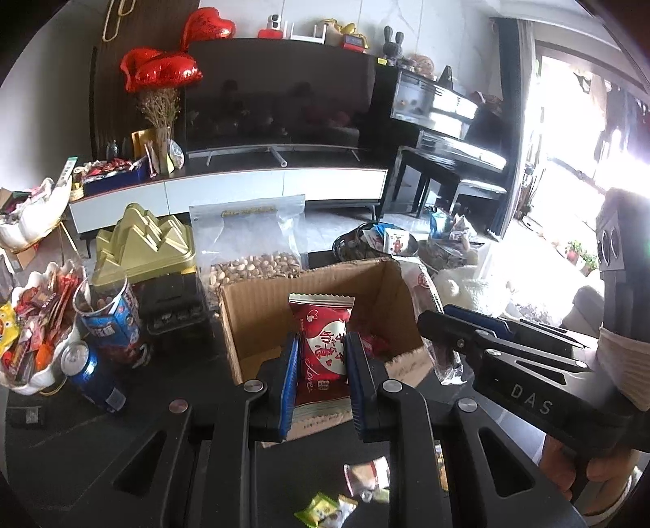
- Estimate how far the spot at <432, 178> lies from the spot at <228, 197> in the physical scene. No need to be exact.
- 1.43 m.
- From where this photo was taken, how far away is the spot at <432, 178>? No need to be exact.
- 1.65 m.
- So how far away from us is the spot at <132, 187> in this picture? No need to be exact.
- 0.93 m.
- Could you estimate how far the spot at <444, 423> is from the camera? No need to be exact.
- 0.06 m.
- how far past the spot at <449, 228> is the spot at <451, 148>, depth-wise
No need to be exact.
- 0.77 m.
- Please compare the spot at <219, 344> and the spot at <228, 197> and say which is nearer to the camera.
- The spot at <219, 344>.
- Could you work out the distance between the spot at <444, 423> and the spot at <449, 228>? No need to be exact.
- 0.62 m.
